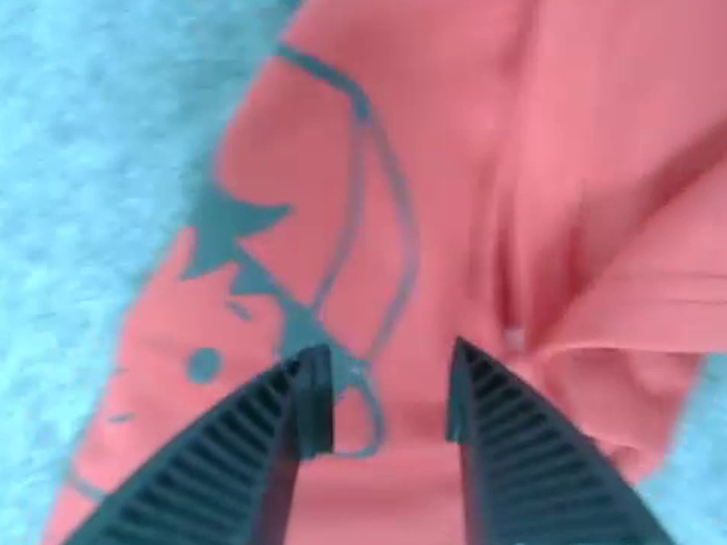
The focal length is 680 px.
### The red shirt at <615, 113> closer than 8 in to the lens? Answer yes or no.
Yes.

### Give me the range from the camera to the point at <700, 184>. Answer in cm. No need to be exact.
15 cm.

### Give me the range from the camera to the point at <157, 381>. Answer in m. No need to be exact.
0.19 m.

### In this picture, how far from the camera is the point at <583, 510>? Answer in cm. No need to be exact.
8 cm.

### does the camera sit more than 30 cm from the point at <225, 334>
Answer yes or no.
No.

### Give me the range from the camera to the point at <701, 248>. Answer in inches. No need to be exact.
6 in.

